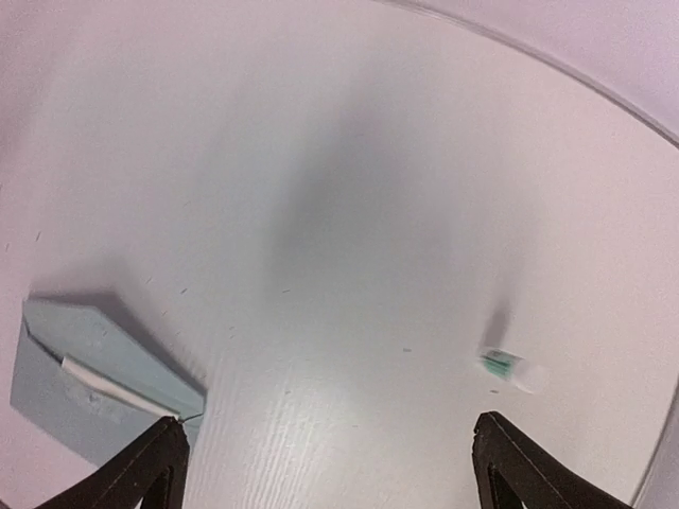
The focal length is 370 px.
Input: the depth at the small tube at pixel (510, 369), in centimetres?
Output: Maybe 22.4 centimetres.
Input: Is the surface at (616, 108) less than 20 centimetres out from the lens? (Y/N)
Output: N.
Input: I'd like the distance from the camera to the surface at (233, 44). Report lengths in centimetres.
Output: Close to 30.7 centimetres.
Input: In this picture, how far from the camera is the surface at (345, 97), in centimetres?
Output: Roughly 30.1 centimetres.
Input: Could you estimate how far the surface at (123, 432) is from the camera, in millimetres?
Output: Looks like 269 millimetres.
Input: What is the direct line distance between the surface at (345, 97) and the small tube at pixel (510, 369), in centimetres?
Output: That's roughly 25.8 centimetres.
